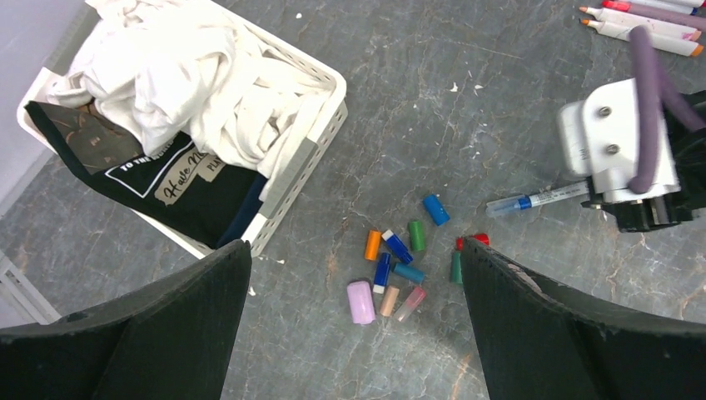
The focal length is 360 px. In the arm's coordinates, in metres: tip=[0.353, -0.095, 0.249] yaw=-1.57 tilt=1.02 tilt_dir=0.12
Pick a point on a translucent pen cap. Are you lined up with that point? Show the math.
Translucent pen cap: at (418, 295)
Spot straight below the gripper: (397, 246)
Offset right in the image ≈ 0.020 m
Offset up in the image ≈ -0.050 m
Image right, in the arm's axes = (cos(yaw), sin(yaw)) = (cos(-1.57), sin(-1.57)) = (0.001, -1.000)
Image up, in the arm's axes = (-sin(yaw), cos(yaw)) = (1.000, 0.001)
Move = offset right × image right + offset up × image up = 0.020 × (0.001, -1.000) + (-0.050) × (1.000, 0.001) = (-0.050, -0.020) m
Target = tip + move = (0.353, -0.095) + (-0.050, -0.020) = (0.303, -0.115) m
Distance to move = √((-0.050)² + (-0.020)²) = 0.054 m
Lined up (within 0.02 m)? 0.054 ≥ 0.02, so no
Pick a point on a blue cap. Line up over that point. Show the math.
Blue cap: at (432, 204)
Spot straight below the gripper: (397, 246)
Offset right in the image ≈ 0.036 m
Offset up in the image ≈ 0.042 m
Image right, in the arm's axes = (cos(yaw), sin(yaw)) = (cos(-1.57), sin(-1.57)) = (0.001, -1.000)
Image up, in the arm's axes = (-sin(yaw), cos(yaw)) = (1.000, 0.001)
Move = offset right × image right + offset up × image up = 0.036 × (0.001, -1.000) + 0.042 × (1.000, 0.001) = (0.042, -0.036) m
Target = tip + move = (0.353, -0.095) + (0.042, -0.036) = (0.395, -0.131) m
Distance to move = √(0.042² + (-0.036)²) = 0.055 m
Lined up before the move (within 0.02 m)? 0.055 ≥ 0.02, so no
